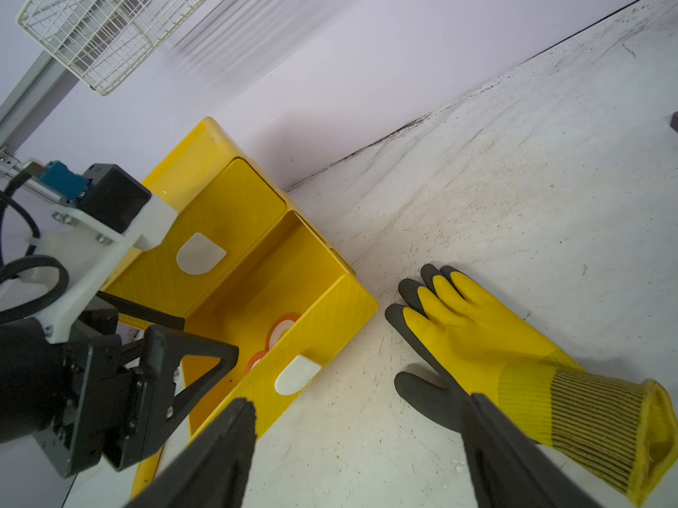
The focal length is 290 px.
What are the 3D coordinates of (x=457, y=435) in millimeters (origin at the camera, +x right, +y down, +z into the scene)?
(107, 153, 255)

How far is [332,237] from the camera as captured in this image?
49.1 cm

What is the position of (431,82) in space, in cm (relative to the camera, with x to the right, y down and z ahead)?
(15.9, -27.5, 47.4)

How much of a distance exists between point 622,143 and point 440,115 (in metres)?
0.265

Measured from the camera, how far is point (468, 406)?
0.292ft

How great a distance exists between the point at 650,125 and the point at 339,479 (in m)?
0.486

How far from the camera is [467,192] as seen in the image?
38.2 cm

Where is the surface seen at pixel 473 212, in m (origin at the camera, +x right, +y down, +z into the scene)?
(0.176, -0.050, 0.360)

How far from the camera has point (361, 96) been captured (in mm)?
497

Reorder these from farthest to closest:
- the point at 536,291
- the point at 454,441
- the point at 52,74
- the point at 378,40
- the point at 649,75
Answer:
the point at 52,74, the point at 378,40, the point at 649,75, the point at 536,291, the point at 454,441

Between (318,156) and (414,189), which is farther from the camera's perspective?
(318,156)

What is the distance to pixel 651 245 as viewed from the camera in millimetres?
241

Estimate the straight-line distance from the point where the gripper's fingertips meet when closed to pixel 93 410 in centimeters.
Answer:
14.4

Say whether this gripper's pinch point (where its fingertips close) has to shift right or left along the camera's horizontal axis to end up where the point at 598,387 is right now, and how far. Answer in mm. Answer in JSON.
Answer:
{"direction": "right", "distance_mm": 172}

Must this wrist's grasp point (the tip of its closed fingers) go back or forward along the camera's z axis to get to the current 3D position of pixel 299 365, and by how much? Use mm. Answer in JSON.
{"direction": "forward", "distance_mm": 151}

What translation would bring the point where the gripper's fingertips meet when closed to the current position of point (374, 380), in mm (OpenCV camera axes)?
(35, 85, 228)

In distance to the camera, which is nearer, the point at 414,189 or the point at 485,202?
the point at 485,202

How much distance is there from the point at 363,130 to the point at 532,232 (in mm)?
353

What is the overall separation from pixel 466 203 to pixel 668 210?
0.614 feet

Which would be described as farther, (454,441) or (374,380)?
(374,380)

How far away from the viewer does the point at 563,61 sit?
401 millimetres

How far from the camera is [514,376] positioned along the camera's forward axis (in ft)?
0.722

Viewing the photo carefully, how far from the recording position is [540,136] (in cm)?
36.0

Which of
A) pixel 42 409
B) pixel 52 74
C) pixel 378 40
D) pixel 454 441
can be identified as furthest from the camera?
pixel 52 74

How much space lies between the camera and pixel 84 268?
170mm

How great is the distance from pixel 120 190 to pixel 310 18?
0.389 metres

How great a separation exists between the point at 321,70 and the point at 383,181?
0.198m
